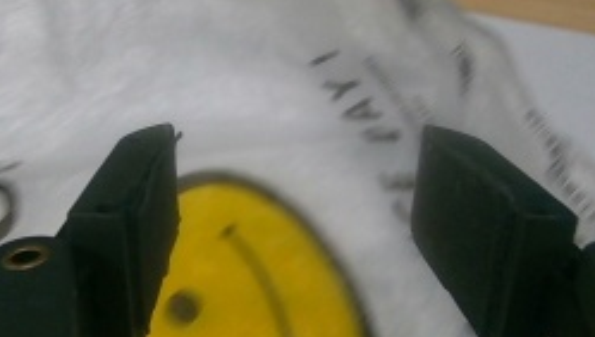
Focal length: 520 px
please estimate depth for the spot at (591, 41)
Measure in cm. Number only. 28.0
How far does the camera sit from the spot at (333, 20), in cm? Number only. 28.2
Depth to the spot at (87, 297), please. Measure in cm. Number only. 6.8
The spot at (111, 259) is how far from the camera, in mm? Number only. 71
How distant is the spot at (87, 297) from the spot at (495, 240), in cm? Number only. 5.9
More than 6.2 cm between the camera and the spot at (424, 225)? Yes
